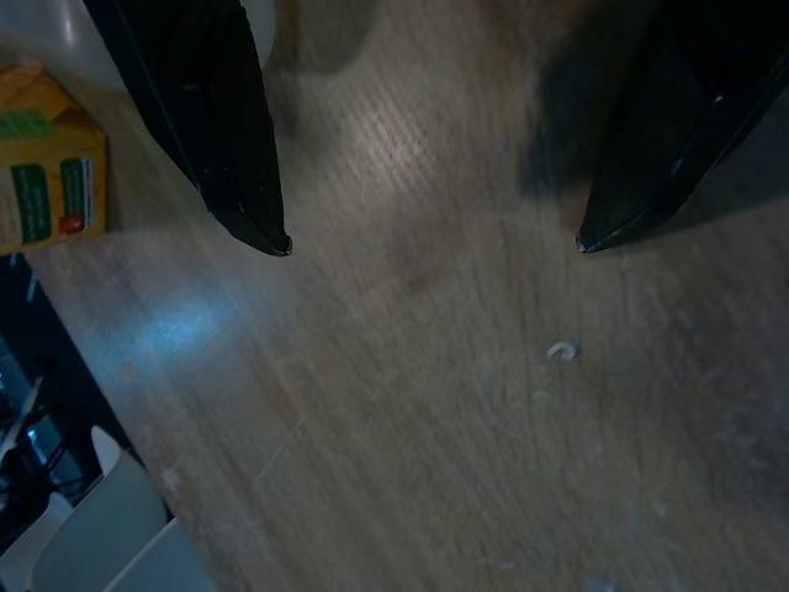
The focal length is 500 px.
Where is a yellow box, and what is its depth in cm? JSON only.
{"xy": [53, 148], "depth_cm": 23.5}
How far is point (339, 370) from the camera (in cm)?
19.0
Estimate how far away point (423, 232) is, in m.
0.140
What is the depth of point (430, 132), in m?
0.127
